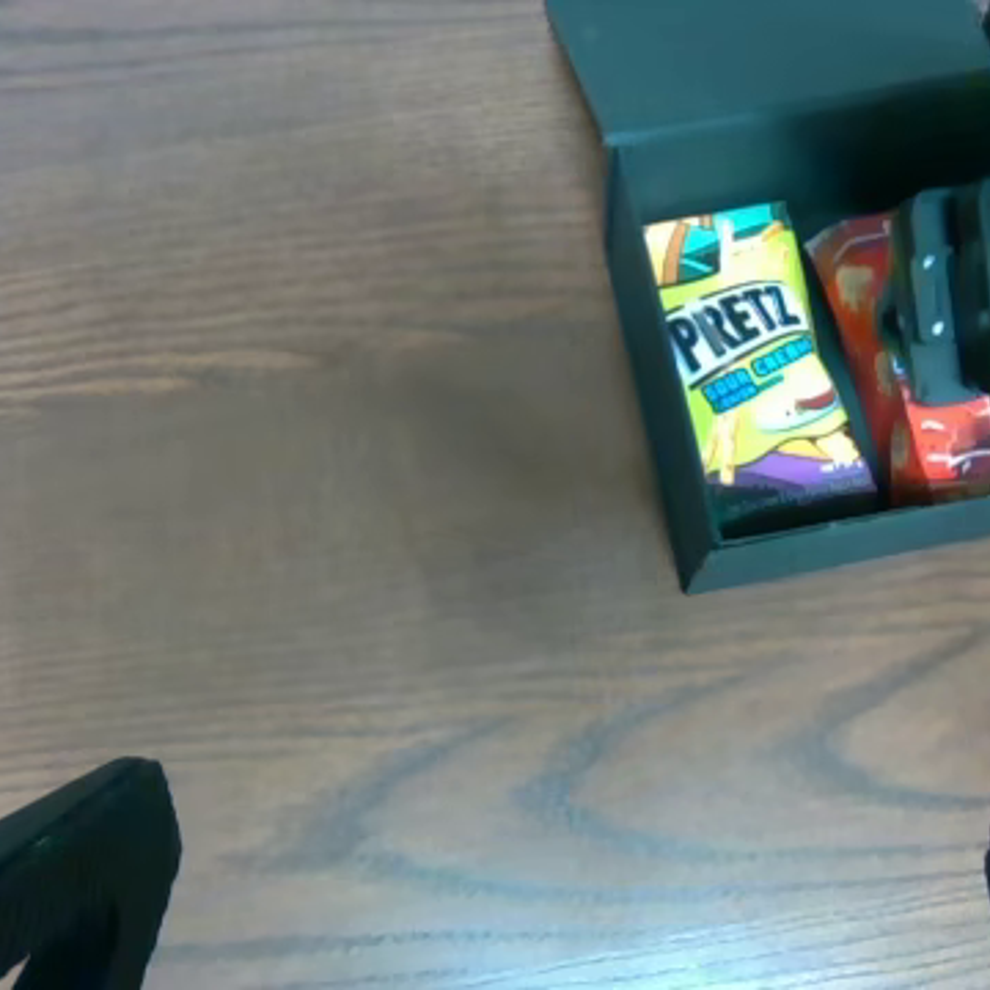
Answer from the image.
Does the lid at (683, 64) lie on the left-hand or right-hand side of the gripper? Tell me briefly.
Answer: right
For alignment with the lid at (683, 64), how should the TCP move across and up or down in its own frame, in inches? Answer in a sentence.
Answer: Move 1.9in to the right and 2.8in up.
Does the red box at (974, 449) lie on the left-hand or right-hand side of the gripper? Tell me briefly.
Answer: right
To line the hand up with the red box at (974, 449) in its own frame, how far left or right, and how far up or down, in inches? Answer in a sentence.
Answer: Go 6.3in to the right and 2.7in down.
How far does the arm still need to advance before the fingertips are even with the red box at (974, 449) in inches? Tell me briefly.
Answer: Roughly 10.3in ahead of the tips.
